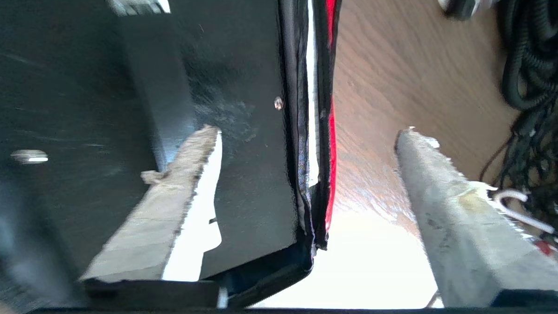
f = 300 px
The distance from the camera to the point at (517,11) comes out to seventeen inches.
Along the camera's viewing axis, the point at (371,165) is eighteen inches out.
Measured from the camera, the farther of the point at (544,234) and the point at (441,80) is the point at (544,234).
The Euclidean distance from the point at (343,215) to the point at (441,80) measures ten inches.
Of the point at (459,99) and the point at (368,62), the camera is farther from the point at (459,99).
